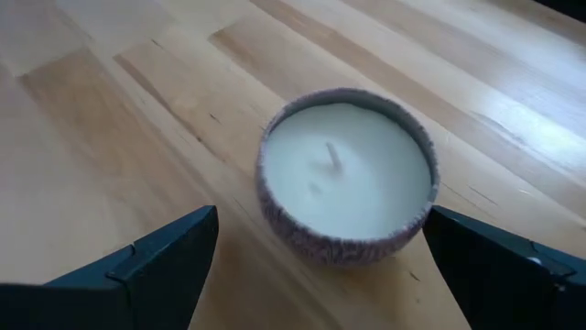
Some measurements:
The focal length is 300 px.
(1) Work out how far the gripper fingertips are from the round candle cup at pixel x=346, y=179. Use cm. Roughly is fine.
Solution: 2
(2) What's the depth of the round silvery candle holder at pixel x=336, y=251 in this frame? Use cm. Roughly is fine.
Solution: 9
